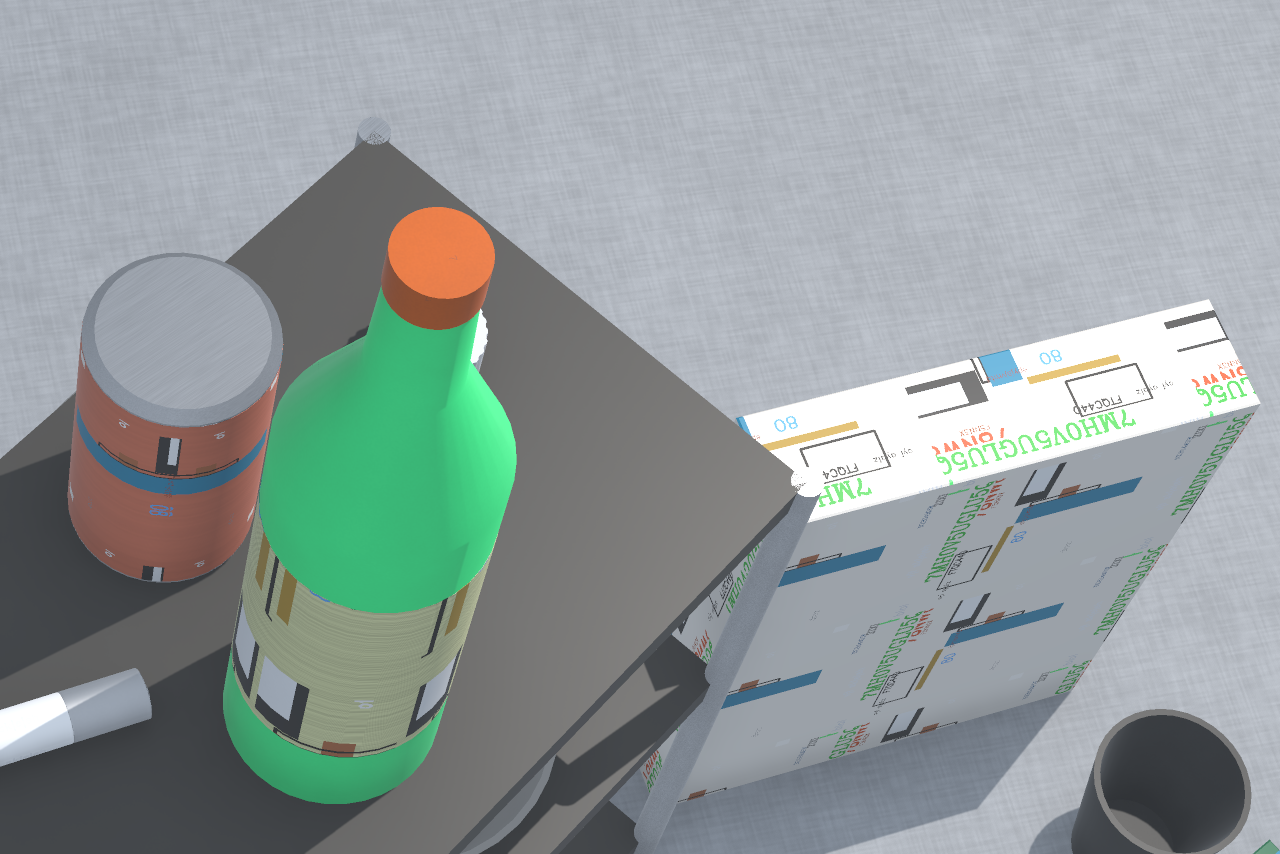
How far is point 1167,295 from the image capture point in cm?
184.8

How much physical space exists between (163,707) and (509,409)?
0.579 ft

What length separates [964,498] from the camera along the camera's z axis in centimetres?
145.9

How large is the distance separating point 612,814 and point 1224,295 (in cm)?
45.0

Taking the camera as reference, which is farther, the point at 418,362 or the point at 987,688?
the point at 987,688

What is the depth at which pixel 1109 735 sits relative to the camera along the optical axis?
163.3 centimetres

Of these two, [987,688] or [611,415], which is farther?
[987,688]

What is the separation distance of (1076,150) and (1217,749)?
375 millimetres

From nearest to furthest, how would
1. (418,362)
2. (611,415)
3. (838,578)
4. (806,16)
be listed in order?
(418,362), (611,415), (838,578), (806,16)

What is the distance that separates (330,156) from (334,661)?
682 mm

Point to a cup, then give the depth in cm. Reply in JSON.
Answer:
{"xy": [1163, 789], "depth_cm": 168.6}

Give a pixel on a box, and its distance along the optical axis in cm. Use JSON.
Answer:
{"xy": [966, 537], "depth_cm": 149.8}

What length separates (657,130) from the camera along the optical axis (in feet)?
6.045

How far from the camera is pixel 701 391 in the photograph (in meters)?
1.772

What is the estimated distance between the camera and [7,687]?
1250 mm

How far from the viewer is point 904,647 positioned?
1.588m

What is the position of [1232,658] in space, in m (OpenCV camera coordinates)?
(0.286, 0.112, 1.751)

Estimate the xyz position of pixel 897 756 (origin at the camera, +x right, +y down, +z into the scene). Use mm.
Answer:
(120, 154, 1694)

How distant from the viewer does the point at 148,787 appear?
124.1cm
